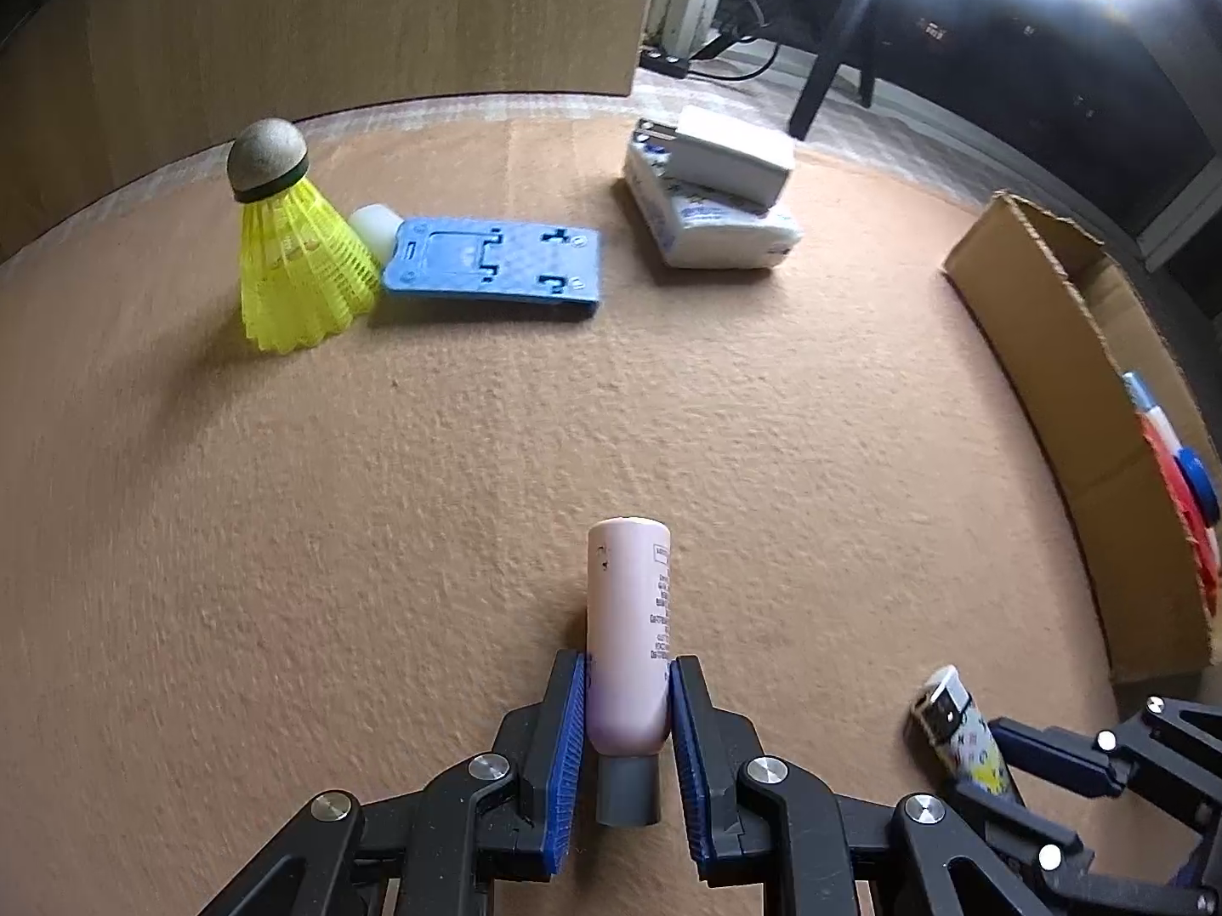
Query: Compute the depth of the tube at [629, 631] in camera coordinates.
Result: About 11.7 centimeters
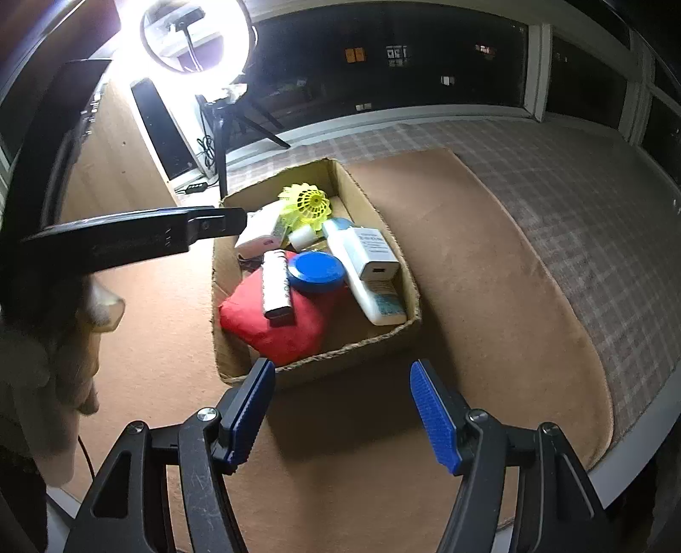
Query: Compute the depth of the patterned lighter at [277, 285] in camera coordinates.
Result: About 21.4 centimeters
